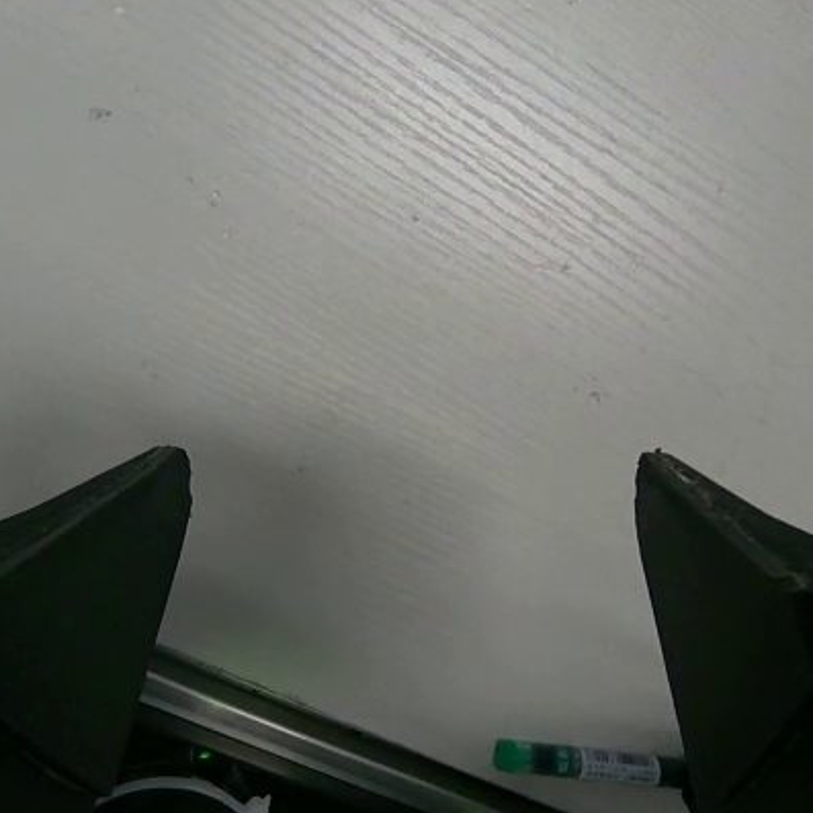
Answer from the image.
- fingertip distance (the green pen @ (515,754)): 6.5 in
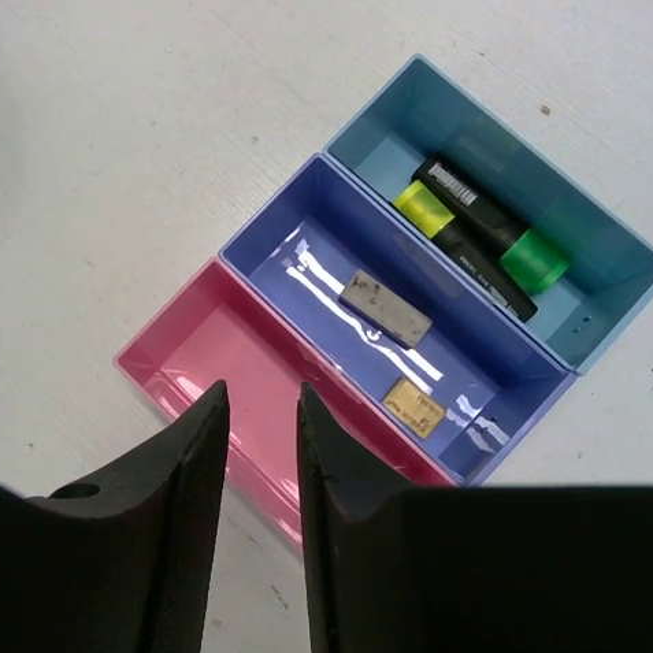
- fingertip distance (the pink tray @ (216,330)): 7.3 in
